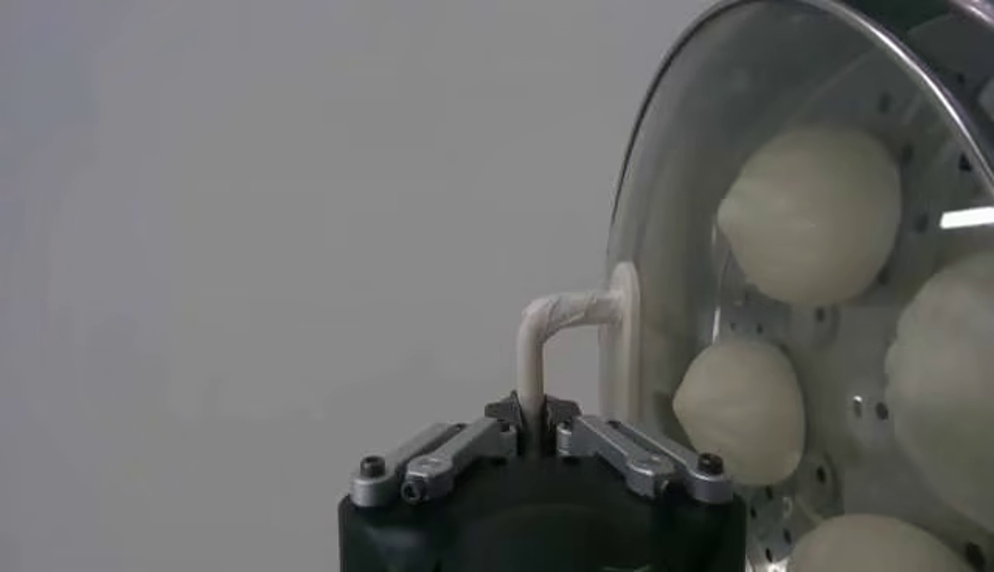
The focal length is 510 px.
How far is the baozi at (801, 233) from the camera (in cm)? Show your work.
True span ≈ 7.8 cm
Edges: (763, 294), (866, 134)
Span in pixels = √((866 − 763)² + (294 − 134)²) = 190 px
Distance from the camera = focal length × true span / span in pixels = 510 × 7.8 / 190 = 20.9 cm
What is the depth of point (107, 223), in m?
0.479
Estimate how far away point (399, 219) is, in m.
0.510
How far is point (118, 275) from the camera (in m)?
0.480
